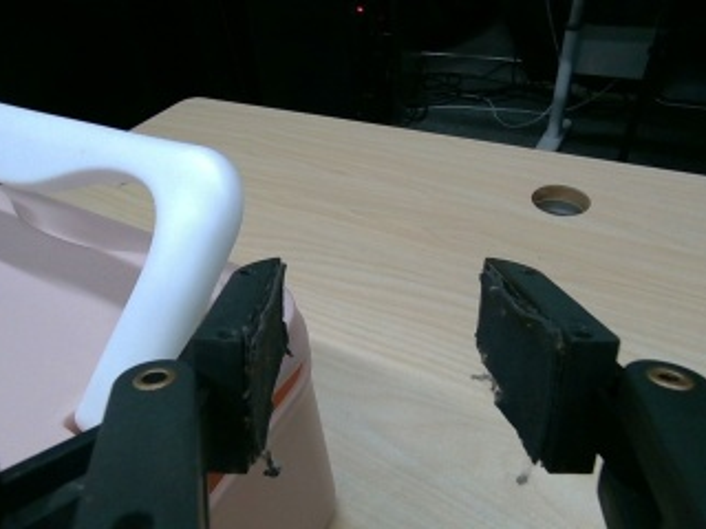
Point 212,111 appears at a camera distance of 665 millimetres.
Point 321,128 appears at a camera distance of 589 millimetres.
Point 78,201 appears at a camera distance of 514 millimetres.
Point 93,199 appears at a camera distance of 513 millimetres.
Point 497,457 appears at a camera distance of 266 millimetres.
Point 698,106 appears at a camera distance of 1025 millimetres.
